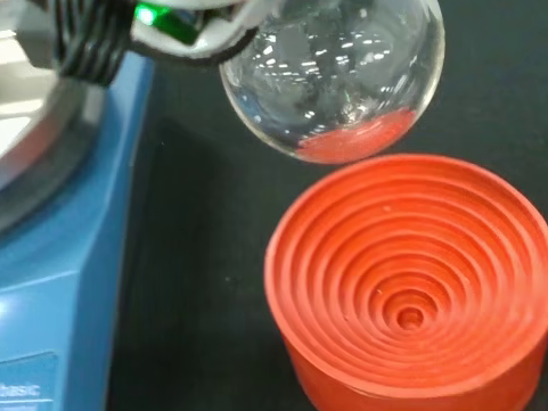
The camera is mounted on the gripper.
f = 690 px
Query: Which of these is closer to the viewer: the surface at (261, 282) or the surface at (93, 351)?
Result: surface at (93, 351)
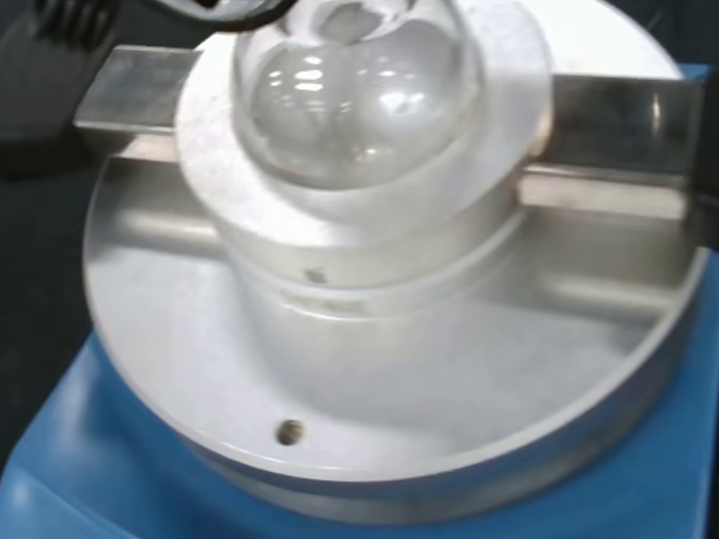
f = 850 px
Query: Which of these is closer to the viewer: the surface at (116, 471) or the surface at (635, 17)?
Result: surface at (116, 471)
